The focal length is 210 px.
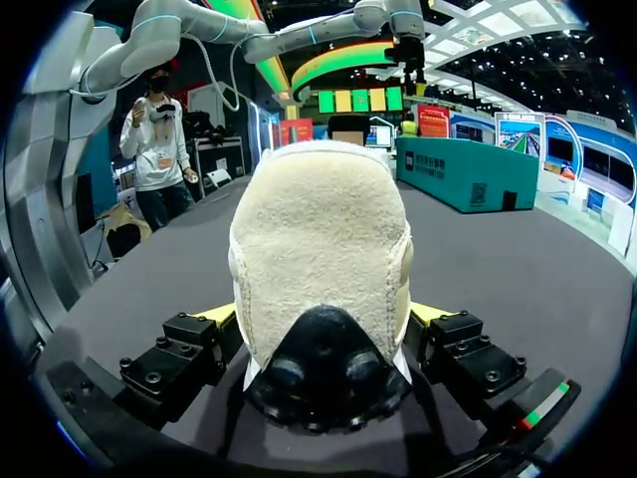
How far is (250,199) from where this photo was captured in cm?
6.1

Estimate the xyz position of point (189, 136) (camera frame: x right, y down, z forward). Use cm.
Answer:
(-129.5, -89.3, 160.8)

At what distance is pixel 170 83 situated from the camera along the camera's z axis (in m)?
3.194

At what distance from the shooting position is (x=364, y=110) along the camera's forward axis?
210.09 inches

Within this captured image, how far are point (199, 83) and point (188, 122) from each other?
374.0cm

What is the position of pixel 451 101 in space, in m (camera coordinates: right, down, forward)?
(4.452, -4.449, 5.340)

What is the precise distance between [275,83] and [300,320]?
22.231ft

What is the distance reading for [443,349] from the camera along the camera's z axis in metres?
0.057

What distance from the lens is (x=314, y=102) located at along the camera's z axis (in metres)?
5.668

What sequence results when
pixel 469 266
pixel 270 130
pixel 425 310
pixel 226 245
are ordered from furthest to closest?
pixel 270 130 > pixel 226 245 > pixel 469 266 > pixel 425 310

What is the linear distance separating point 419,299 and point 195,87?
594.7 centimetres

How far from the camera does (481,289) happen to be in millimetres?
155

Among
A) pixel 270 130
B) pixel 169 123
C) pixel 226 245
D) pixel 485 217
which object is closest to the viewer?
pixel 226 245

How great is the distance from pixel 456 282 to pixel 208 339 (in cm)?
20.6

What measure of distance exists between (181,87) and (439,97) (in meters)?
7.808

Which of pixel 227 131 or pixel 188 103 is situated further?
pixel 188 103

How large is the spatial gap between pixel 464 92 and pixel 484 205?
7959mm

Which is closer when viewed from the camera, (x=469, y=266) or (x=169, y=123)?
(x=469, y=266)

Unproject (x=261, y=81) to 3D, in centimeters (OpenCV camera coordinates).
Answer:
(-183.5, -437.9, 494.5)

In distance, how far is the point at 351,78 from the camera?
5.264 meters

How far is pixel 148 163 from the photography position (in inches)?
33.75

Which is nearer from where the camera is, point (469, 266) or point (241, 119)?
point (469, 266)

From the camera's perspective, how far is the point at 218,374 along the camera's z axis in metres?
0.067
